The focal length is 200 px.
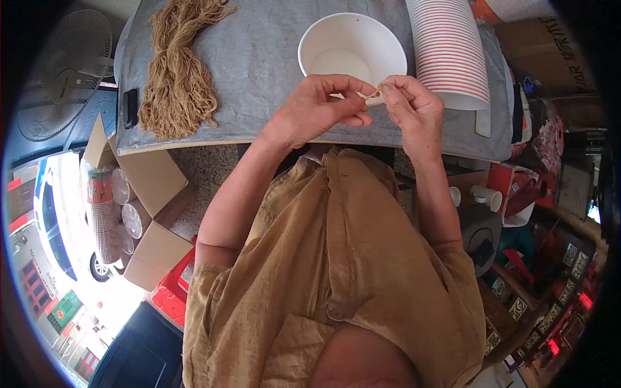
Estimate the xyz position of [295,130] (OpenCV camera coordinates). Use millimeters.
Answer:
(-17, -68, 207)

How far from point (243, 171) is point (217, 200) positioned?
0.213ft

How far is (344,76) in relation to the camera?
0.703 feet

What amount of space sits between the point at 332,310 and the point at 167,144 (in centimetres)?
48.8

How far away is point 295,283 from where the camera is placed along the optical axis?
7.34 inches

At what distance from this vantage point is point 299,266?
0.201 m

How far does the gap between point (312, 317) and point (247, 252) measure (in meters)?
0.094

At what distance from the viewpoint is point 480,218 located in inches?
20.74

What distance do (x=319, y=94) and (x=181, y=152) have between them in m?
1.129

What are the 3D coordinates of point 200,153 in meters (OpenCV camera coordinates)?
(-0.644, -0.230, 1.026)

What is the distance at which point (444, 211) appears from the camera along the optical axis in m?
0.277

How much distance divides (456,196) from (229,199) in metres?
0.731

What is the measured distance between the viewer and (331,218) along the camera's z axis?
24.8 cm

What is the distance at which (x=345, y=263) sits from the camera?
19.5 cm

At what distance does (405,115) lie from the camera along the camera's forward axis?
207mm

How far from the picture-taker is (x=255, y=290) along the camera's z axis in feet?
0.534

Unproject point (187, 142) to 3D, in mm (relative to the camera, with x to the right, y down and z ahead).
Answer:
(-284, -116, 383)
